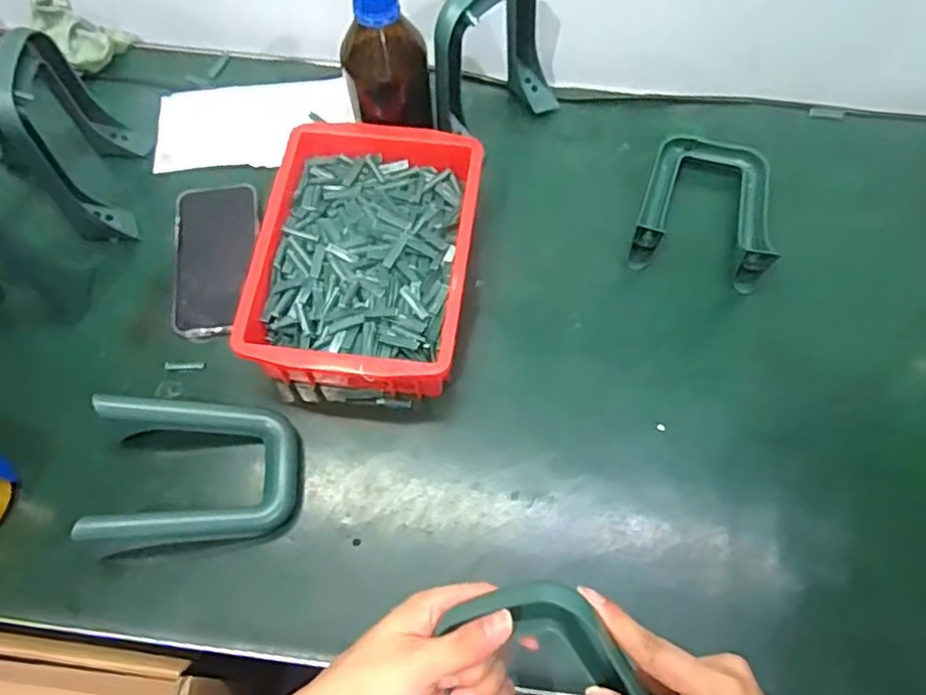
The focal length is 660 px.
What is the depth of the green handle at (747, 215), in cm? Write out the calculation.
Opposite edges: (635, 224), (778, 257)
Real span ≈ 14.1 cm
Span in pixels = √((778 - 635)² + (257 - 224)²) = 147 px
Distance = focal length · real span / span in pixels = 660 · 14.1 / 147 = 63.3 cm
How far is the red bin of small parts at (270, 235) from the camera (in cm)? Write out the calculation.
Opposite edges: (376, 125), (336, 389)
Real span ≈ 24.2 cm
Span in pixels = √((376 - 336)² + (389 - 125)²) = 267 px
Distance = focal length · real span / span in pixels = 660 · 24.2 / 267 = 59.8 cm
